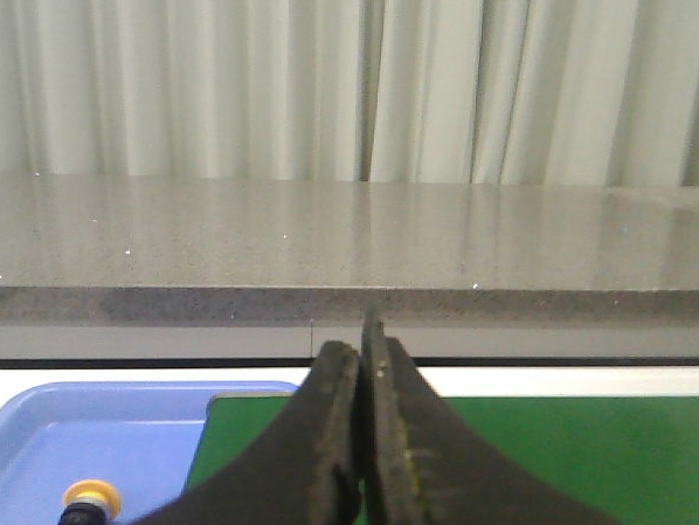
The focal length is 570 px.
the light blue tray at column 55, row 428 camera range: 52 centimeters
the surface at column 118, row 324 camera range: 61 centimeters
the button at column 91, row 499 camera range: 40 centimeters
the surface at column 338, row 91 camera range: 116 centimeters
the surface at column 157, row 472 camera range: 47 centimeters
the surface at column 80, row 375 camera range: 61 centimeters
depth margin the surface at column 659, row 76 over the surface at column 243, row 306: 54 centimeters
